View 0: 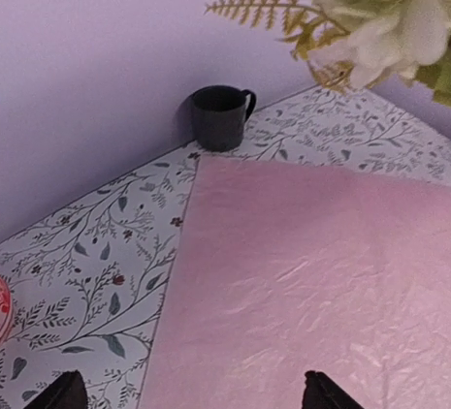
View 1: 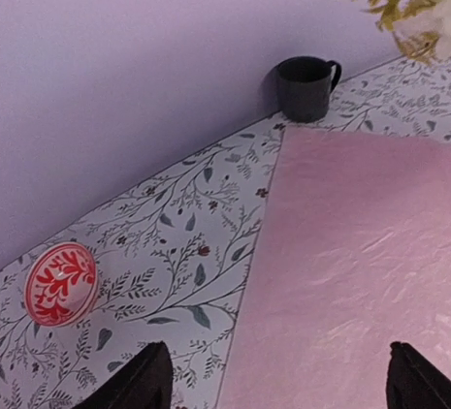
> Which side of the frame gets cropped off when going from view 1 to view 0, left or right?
left
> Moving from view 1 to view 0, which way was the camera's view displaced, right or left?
right
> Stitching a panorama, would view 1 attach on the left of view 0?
yes
